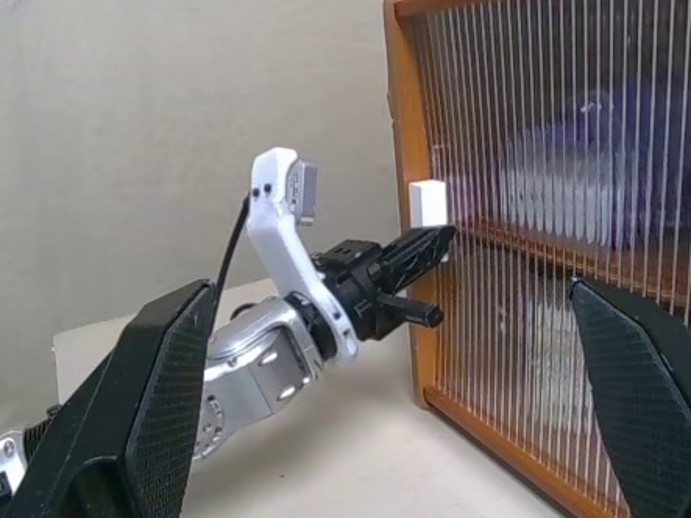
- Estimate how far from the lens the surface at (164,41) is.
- 844 mm
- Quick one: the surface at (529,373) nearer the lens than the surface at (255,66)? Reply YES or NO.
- YES
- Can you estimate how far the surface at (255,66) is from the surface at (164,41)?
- 129 mm
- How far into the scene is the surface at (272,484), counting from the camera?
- 386 mm
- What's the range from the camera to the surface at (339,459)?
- 401 mm
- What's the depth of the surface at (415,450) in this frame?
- 401 mm
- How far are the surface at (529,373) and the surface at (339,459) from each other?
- 139 mm
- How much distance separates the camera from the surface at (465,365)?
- 397 mm
